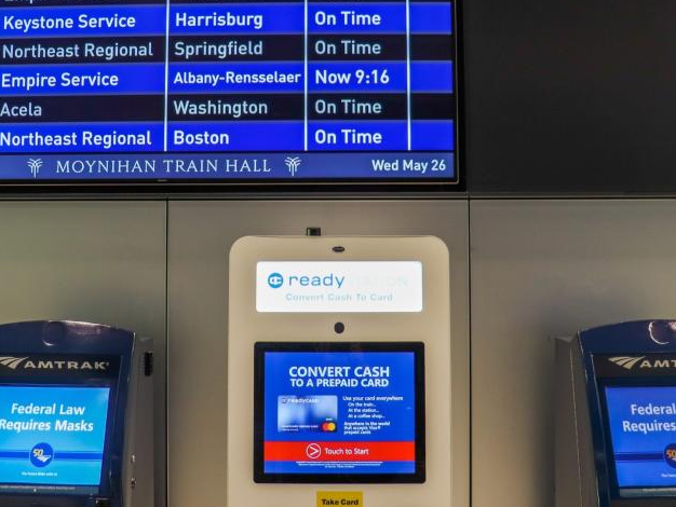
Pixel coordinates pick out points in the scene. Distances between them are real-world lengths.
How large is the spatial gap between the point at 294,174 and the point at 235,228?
14.9 inches

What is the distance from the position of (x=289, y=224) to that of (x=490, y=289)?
2.68 feet

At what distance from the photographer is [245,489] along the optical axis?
6.70ft

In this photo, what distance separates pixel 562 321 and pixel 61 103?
205cm

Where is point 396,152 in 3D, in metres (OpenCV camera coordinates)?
(0.21, -0.36, 2.39)

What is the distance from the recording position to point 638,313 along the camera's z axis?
262 cm

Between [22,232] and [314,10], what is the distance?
144 centimetres

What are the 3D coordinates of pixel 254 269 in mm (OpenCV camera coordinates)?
(-256, 46, 2068)

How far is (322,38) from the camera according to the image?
7.89 feet

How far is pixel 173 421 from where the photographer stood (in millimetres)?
2641

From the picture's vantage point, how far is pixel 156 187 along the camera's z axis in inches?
94.8

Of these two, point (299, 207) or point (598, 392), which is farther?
point (299, 207)

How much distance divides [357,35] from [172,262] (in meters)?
1.12

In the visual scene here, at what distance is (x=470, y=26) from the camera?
2408mm

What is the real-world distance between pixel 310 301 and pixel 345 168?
57 cm

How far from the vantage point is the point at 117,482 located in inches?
81.9

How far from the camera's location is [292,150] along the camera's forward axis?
7.87 ft

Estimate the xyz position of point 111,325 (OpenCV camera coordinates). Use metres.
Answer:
(-0.88, 0.28, 2.65)

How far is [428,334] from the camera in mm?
2048

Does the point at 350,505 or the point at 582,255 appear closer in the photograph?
the point at 350,505

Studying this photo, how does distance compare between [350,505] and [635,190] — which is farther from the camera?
[635,190]
